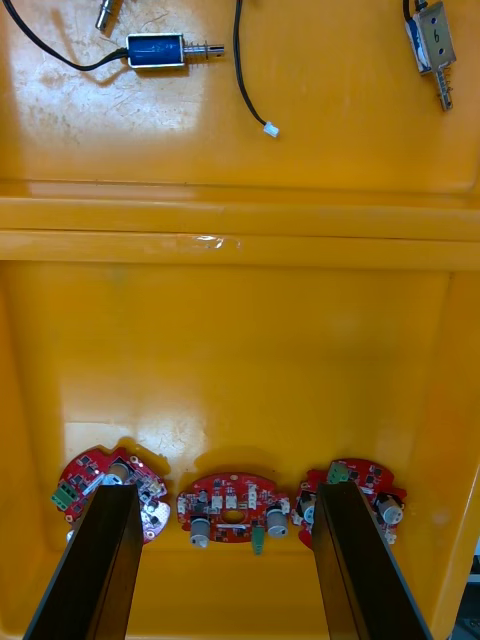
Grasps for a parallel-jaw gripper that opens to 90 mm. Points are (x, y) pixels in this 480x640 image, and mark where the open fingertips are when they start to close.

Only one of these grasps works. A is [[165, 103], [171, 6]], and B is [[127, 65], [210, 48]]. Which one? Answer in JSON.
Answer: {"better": "A", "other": "finger_hits_object"}

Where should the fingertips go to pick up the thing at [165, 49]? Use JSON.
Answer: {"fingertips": [[177, 16], [180, 92]]}

